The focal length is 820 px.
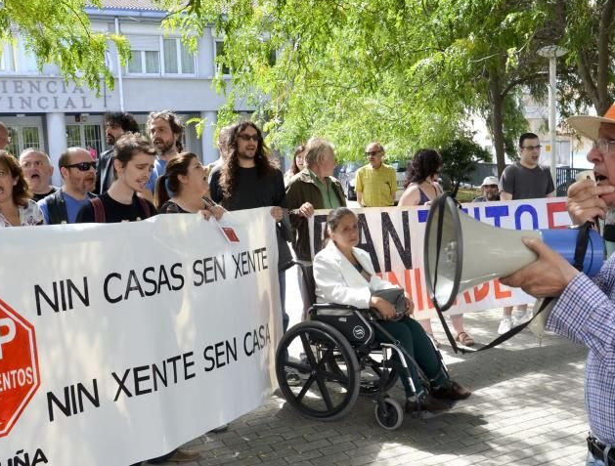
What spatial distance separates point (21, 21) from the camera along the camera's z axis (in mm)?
8468

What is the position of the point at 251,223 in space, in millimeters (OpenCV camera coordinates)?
(-384, -66, 5758)

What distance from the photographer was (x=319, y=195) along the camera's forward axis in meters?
7.58

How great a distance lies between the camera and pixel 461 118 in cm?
1742

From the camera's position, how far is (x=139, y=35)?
1550 inches

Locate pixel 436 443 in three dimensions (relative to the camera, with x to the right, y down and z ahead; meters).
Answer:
(0.84, 1.38, 5.31)

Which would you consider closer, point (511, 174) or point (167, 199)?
point (167, 199)

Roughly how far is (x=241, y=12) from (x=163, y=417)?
5242mm

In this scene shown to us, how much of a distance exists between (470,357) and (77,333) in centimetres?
431

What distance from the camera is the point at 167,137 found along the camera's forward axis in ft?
24.8

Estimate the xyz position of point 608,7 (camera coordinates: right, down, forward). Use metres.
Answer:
(3.63, -2.73, 9.84)

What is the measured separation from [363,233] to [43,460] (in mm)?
4068

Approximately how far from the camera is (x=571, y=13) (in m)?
10.0

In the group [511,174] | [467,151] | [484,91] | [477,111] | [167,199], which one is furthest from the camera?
[467,151]

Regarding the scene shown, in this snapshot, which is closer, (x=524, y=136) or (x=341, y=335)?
(x=341, y=335)

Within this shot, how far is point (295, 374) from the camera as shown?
5.97 m

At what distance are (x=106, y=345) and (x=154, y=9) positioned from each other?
38.1 meters

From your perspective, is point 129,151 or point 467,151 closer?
point 129,151

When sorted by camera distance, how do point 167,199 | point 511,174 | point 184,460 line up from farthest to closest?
point 511,174
point 167,199
point 184,460

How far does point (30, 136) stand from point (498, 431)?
37.3m

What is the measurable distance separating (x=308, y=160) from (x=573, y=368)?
2.99 meters

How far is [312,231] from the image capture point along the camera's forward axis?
7.18 meters

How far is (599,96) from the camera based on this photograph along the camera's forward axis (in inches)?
417
